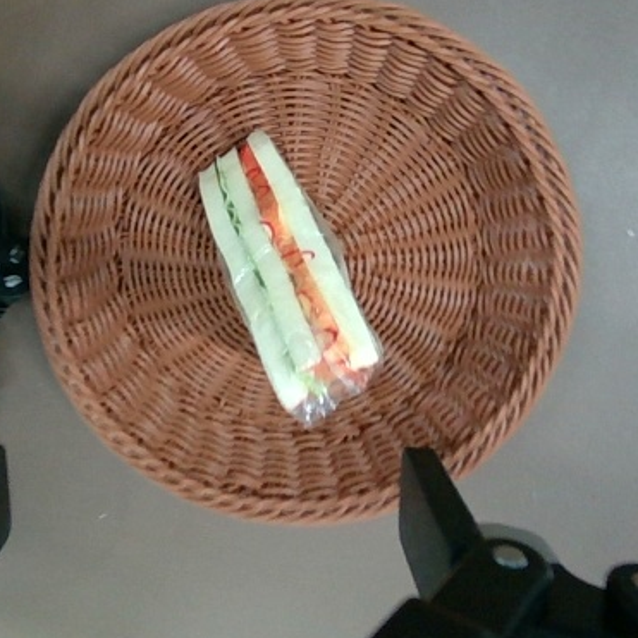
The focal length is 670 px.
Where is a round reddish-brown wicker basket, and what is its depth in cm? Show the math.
Pixel: (423, 155)
Edges: (31, 257), (578, 257)
Size in the image = 578 - 31 = 547 px
Actual size ≈ 28.9 cm
Distance = focal length · actual size / size in the image = 670 · 28.9 / 547 = 35.4 cm
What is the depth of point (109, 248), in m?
0.39
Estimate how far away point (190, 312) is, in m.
0.40
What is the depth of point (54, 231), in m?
0.35
